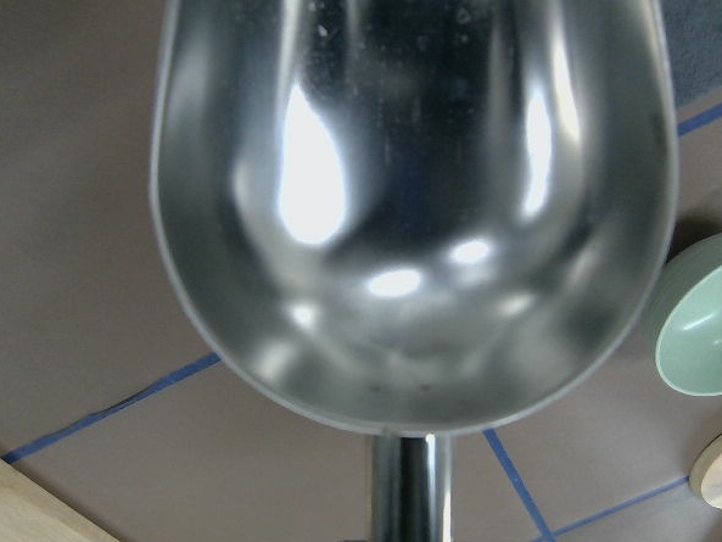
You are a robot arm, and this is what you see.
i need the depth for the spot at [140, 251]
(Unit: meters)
0.353 meters

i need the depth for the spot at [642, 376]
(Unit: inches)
19.3 inches

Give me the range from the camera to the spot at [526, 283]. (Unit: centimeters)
10.1 centimeters

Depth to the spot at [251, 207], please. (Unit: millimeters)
103 millimeters

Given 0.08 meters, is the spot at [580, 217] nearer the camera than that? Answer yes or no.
No

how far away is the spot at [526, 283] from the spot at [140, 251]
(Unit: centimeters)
30.3 centimeters

